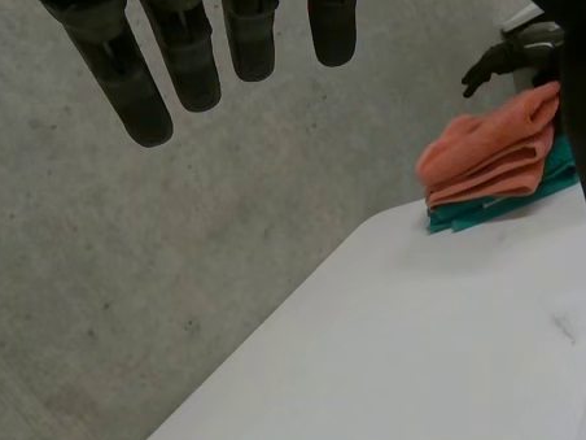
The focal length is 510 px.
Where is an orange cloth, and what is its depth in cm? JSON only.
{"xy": [484, 156], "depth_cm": 64.5}
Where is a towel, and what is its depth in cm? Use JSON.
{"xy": [458, 216], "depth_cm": 73.8}
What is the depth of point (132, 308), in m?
0.676
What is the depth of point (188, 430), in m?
0.610
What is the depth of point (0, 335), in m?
0.567
